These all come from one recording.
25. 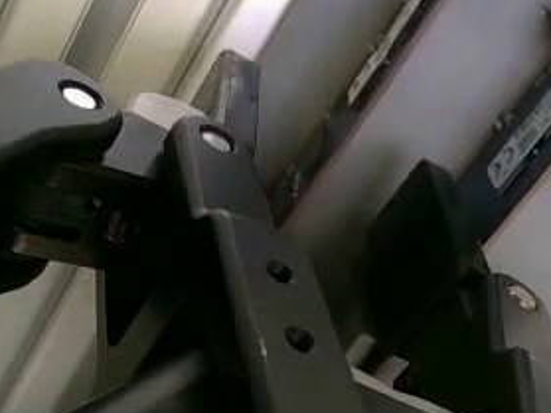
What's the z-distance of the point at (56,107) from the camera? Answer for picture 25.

10.8 cm.

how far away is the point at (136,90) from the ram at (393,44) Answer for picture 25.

Around 5.9 cm, point to point.

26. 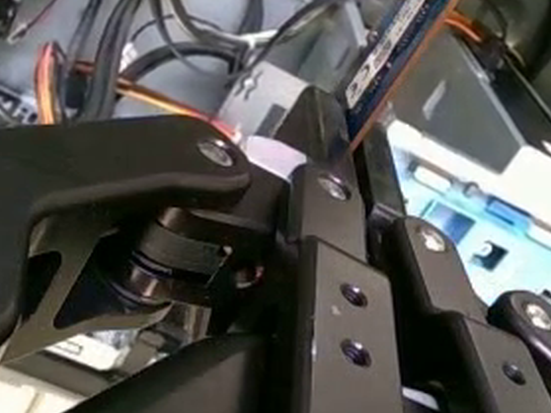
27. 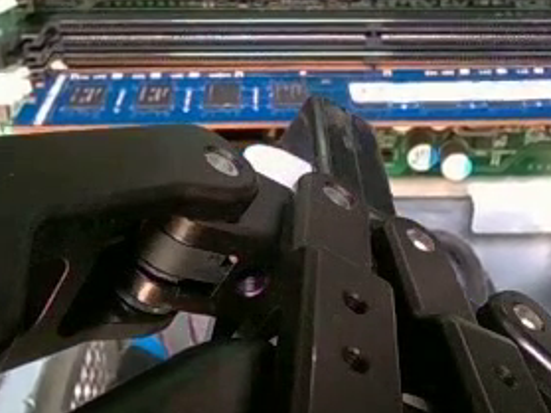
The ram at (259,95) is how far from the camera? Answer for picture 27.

Roughly 17.2 cm.

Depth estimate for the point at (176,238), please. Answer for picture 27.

It's 10.5 cm away.

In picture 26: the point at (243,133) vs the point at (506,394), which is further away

The point at (243,133) sits farther back.

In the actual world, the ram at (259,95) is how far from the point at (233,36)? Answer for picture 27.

About 2.1 cm, straight-line.

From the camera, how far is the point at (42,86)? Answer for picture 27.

It's roughly 17.8 cm from the lens.

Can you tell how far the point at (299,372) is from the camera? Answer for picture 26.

Roughly 7.7 cm.

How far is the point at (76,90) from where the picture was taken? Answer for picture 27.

I'd say 17.6 cm.

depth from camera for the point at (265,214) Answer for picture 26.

About 11.4 cm.

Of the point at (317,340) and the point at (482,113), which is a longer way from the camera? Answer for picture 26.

The farther one is the point at (482,113).

